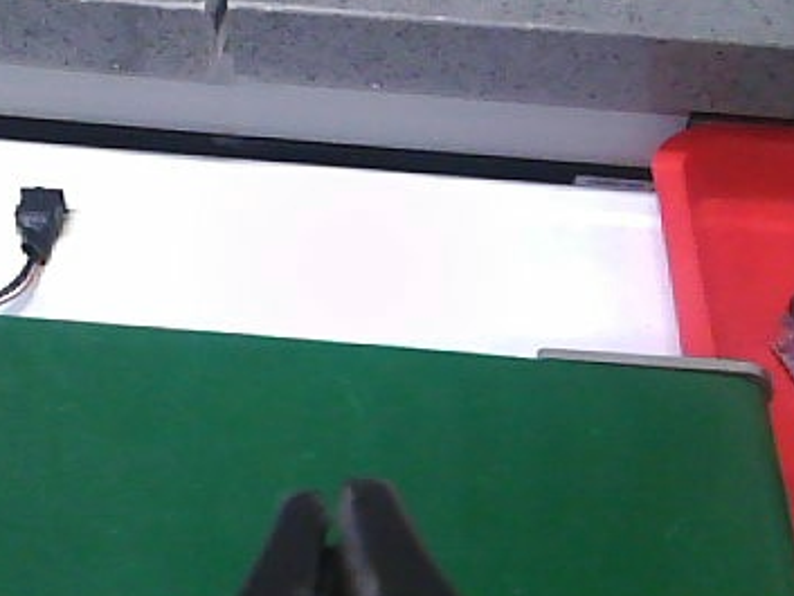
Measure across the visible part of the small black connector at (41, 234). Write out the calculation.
True size ≈ 3.8 cm
Edges: (41, 187), (41, 264)
Size in the image = 264 − 187 = 77 px
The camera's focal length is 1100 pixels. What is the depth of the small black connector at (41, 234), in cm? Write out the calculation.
Depth = focal length × true size ÷ size in the image = 1100 × 3.8 ÷ 77 = 54.3 cm
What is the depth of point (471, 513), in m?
0.342
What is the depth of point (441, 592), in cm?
9.2
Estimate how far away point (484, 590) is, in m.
0.325
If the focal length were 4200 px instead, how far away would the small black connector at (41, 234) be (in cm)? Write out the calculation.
Depth = focal length × true size ÷ size in the image = 4200 × 3.8 ÷ 77 = 207.3 cm
